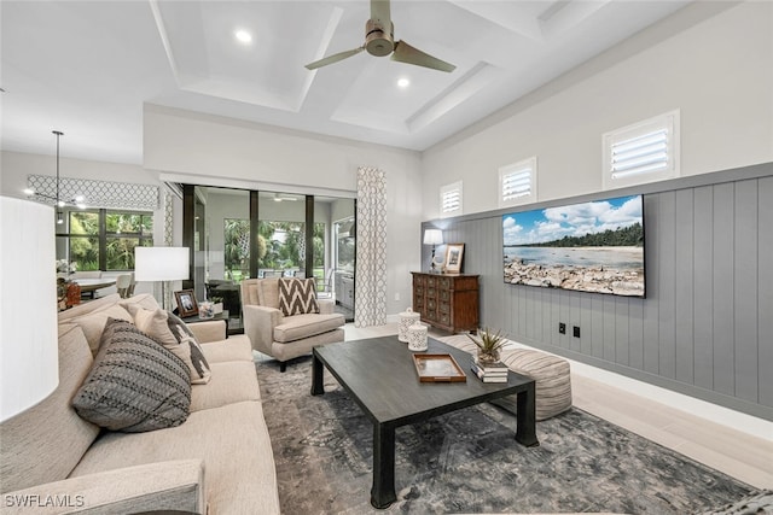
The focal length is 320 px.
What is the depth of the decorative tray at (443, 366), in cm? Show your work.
Edge pixels: (415, 368), (461, 368)
Physical size ≈ 29.3 cm
Size in the image = 461 − 415 = 46 px
Depth = focal length × physical size / size in the image = 320 × 29.3 / 46 = 203.8 cm
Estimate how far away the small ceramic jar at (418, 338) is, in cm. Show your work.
Edge pixels: (418, 321), (418, 351)
Physical size ≈ 23.5 cm
Size in the image = 351 − 321 = 30 px
Depth = focal length × physical size / size in the image = 320 × 23.5 / 30 = 250.7 cm
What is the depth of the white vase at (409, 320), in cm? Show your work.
Edge pixels: (417, 312), (400, 341)
Physical size ≈ 28.1 cm
Size in the image = √((417 − 400)² + (341 − 312)²) = 34 px
Depth = focal length × physical size / size in the image = 320 × 28.1 / 34 = 264.5 cm
